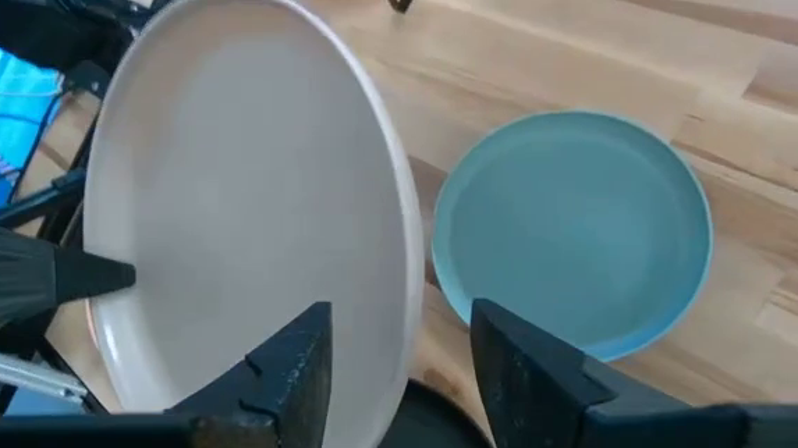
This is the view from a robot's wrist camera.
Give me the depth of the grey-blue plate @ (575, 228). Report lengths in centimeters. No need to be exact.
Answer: 34 cm
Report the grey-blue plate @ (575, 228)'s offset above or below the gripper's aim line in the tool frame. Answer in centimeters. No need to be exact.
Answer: 5 cm down
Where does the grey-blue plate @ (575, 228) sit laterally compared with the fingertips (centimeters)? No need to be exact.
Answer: 15 cm to the right
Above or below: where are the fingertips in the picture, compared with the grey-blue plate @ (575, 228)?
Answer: below
